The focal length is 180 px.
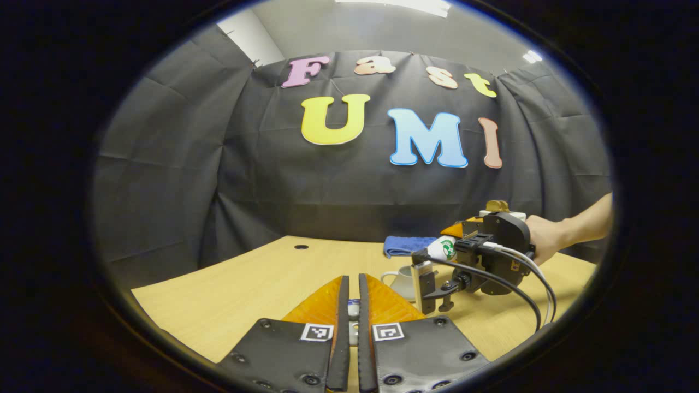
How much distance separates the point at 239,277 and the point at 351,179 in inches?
23.90

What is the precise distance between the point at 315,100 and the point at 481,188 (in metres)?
0.99

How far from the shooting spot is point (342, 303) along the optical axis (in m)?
0.09

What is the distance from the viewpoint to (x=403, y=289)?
275 millimetres

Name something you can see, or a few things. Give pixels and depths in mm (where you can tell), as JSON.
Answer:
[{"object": "bottle", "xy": [445, 248]}, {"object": "folded blue cloth", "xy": [407, 244], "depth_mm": 625}, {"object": "table", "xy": [246, 284], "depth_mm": 328}, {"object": "teapot lid", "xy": [353, 310], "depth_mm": 79}]

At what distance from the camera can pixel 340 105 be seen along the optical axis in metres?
0.77

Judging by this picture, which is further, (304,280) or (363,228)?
(363,228)

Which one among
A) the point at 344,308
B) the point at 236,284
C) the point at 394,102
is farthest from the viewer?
the point at 394,102

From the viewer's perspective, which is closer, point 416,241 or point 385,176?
point 416,241

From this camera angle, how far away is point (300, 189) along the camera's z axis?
0.79m

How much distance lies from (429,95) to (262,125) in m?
0.93

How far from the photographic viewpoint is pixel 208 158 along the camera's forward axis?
27.47 inches

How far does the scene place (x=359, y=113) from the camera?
755mm

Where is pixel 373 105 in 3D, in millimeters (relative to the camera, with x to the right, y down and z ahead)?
(116, -547, 750)

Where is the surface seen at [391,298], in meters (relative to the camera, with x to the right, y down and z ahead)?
(0.026, 0.069, 0.091)

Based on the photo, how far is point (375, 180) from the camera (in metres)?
0.75

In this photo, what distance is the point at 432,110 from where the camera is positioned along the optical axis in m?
0.71

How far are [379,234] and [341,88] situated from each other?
89.3cm
